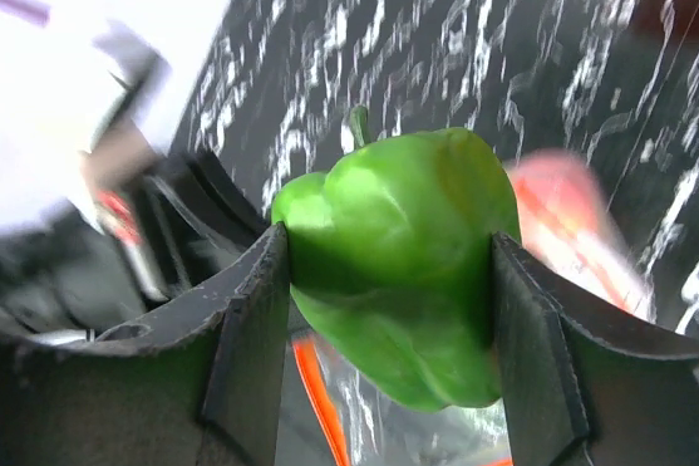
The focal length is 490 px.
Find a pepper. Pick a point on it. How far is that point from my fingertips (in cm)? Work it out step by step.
Where the fingertips would meet: pixel (395, 243), depth ≈ 14.9 cm
Pepper: pixel (397, 249), depth ≈ 12.6 cm
Forward = object depth - fingertip depth = 12.6 - 14.9 = -2.3 cm
Right of the fingertips ≈ 0.1 cm
Down from the fingertips ≈ -0.1 cm
Straight-line distance = sqrt(forward^2 + right^2 + down^2) = sqrt((-2.3)^2 + 0.1^2 + (-0.1)^2) = 2.3 cm
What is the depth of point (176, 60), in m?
0.73
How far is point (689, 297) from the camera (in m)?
0.33
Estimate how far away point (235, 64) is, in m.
0.67
